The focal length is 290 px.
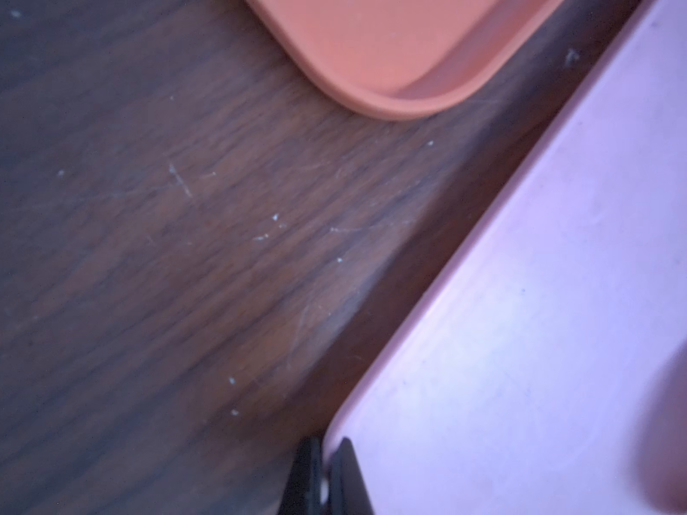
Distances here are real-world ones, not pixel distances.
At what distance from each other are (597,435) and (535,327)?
2.29 inches

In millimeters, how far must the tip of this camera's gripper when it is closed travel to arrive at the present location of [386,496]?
32

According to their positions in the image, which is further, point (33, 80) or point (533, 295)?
point (533, 295)

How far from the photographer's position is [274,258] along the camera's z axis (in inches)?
3.23

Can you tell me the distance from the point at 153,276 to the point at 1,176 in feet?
0.130

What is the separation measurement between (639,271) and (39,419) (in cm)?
19.9

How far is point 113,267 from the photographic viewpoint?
0.231 feet

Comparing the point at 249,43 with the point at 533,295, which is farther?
the point at 533,295

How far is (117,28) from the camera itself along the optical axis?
0.065 meters

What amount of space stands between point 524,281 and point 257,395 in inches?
3.63

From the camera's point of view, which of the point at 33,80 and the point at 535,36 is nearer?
the point at 33,80

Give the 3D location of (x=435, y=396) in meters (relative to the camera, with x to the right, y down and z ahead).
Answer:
(0.030, 0.043, 0.097)

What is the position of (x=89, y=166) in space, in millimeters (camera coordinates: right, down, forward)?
(-63, -21, 67)

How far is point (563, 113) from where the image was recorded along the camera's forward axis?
0.096m

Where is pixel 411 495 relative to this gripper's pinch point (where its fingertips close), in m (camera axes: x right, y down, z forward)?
(0.031, 0.024, 0.006)

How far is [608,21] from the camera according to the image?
10.4cm

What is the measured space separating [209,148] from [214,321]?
0.044 metres

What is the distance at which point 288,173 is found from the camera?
8.0 centimetres

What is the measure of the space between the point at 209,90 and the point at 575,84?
11.6 centimetres

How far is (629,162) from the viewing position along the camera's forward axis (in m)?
0.107

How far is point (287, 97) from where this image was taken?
0.255 feet

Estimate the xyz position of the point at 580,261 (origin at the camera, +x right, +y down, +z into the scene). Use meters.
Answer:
(0.080, 0.001, 0.106)

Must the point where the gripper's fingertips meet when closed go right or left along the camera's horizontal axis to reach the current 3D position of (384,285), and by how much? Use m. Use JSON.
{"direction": "right", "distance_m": 0.021}

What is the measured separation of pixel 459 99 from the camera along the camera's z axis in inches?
3.35

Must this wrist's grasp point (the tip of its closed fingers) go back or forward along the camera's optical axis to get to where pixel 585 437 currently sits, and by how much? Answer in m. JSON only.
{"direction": "forward", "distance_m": 0.026}
